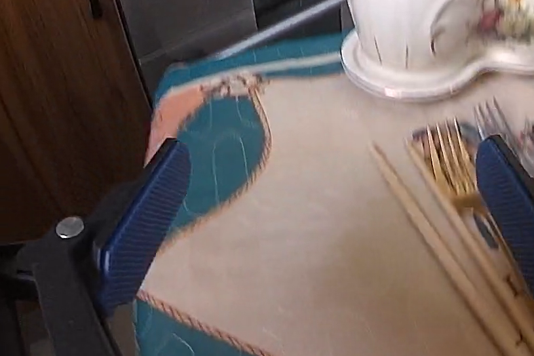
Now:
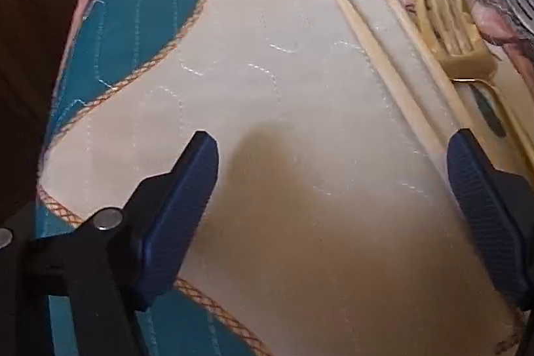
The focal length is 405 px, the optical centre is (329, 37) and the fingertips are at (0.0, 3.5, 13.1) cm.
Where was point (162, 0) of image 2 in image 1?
[233, 150]
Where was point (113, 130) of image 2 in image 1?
[205, 250]
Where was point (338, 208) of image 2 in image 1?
[380, 302]
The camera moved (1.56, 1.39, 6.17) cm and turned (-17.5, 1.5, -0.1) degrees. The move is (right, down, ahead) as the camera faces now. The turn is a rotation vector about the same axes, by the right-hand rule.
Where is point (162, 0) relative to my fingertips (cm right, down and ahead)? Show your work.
In image 1: (233, 150)
Lens distortion: too large to triangulate
Estimated depth: about 18.6 cm
Right of the camera: about -8.2 cm
Down from the camera: about -1.8 cm
From the fingertips = (right, down, depth) - fingertips = (-8.2, -1.8, 18.6) - (0.0, 3.5, 13.1) = (-8.2, -5.3, 5.5) cm
Would closing now pinch that exact spot? no
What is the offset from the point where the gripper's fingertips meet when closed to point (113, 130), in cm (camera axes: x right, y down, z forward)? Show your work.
In image 1: (205, 250)
Lens distortion: too large to triangulate
Estimated depth: about 13.8 cm
Right of the camera: about -8.4 cm
Down from the camera: about 3.6 cm
From the fingertips = (right, down, depth) - fingertips = (-8.4, 3.6, 13.8) - (0.0, 3.5, 13.1) = (-8.4, 0.1, 0.7) cm
Would closing now pinch that exact spot? no
